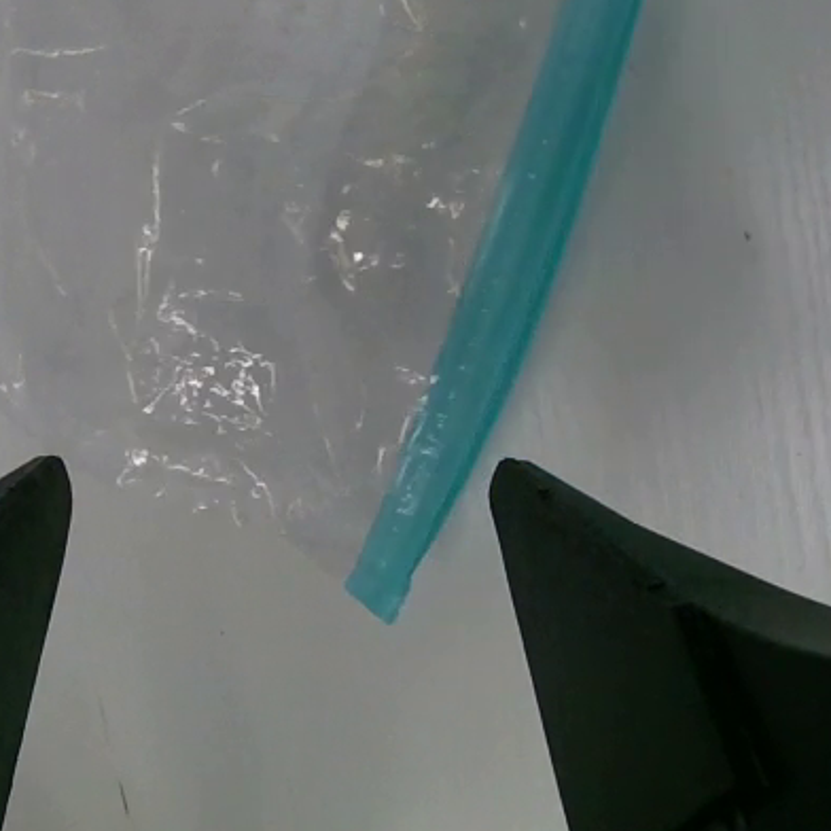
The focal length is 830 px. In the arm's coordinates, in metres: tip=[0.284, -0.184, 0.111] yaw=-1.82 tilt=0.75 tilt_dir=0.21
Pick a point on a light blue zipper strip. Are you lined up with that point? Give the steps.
Light blue zipper strip: at (552, 160)
Going straight down, the gripper lands at: (423, 381)
Gap right in the image ≈ 0.032 m
Gap up in the image ≈ 0.062 m
Image right, in the arm's axes = (cos(yaw), sin(yaw)) = (cos(-1.82), sin(-1.82)) = (-0.247, -0.969)
Image up, in the arm's axes = (-sin(yaw), cos(yaw)) = (0.969, -0.247)
Move = gap right × image right + gap up × image up = 0.032 × (-0.247, -0.969) + 0.062 × (0.969, -0.247) = (0.052, -0.046) m
Target = tip + move = (0.284, -0.184) + (0.052, -0.046) = (0.336, -0.230) m
Distance to move = √(0.052² + (-0.046)²) = 0.069 m
Lined up (within 0.02 m)? 0.069 ≥ 0.02, so no
